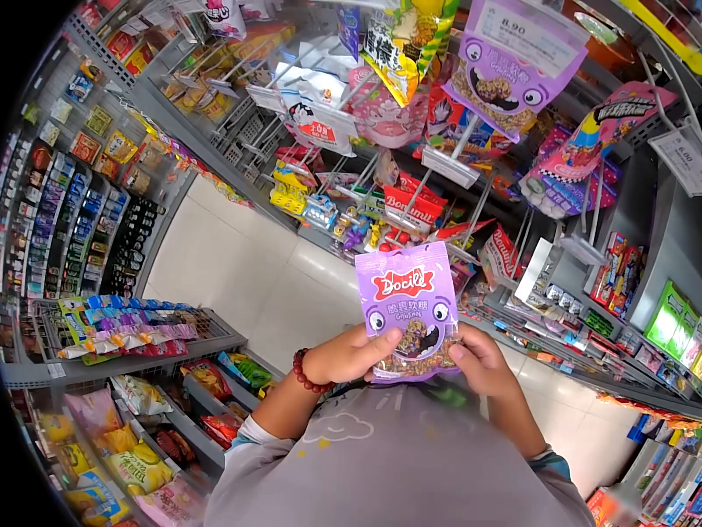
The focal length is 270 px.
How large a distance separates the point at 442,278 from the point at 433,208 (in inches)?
11.45

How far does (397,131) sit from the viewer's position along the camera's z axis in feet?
1.435

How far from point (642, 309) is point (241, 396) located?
1.549m

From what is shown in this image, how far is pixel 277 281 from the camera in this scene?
1.749 m

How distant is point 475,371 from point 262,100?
0.439m

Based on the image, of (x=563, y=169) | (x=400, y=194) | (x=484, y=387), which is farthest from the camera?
(x=400, y=194)

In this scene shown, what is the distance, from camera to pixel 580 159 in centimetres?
19.5

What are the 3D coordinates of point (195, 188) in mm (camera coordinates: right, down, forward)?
(-1295, -594, 1869)

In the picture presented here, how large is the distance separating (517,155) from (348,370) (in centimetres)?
65.0

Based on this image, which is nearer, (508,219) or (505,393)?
(505,393)

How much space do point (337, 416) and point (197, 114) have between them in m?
0.925

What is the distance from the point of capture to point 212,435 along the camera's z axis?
0.755m

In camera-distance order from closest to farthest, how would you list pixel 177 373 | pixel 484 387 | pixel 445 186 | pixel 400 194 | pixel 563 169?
pixel 563 169, pixel 484 387, pixel 400 194, pixel 445 186, pixel 177 373

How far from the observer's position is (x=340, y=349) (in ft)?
0.988

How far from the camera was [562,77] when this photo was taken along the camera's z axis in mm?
128

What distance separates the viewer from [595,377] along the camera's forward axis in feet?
3.139

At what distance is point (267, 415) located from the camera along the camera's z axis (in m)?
0.343

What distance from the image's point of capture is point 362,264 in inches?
12.73

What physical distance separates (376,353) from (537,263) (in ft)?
1.333

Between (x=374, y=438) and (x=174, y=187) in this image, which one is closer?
(x=374, y=438)

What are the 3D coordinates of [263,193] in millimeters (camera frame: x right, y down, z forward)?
(-427, -331, 1215)

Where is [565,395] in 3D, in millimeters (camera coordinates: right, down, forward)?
(1588, 1044, 1378)

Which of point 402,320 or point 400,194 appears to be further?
point 400,194
